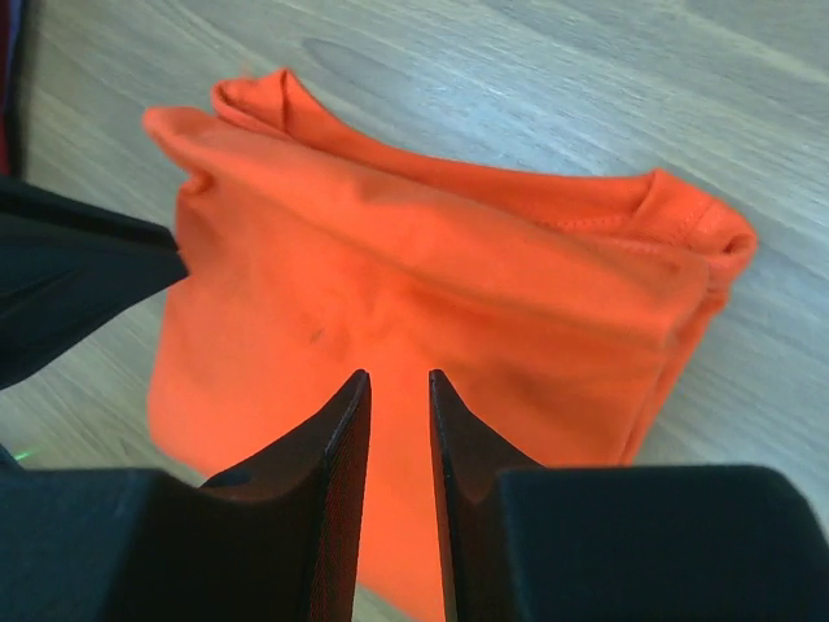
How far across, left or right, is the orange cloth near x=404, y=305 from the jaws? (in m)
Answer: 0.001 m right
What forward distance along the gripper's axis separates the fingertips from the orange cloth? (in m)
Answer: 0.057 m
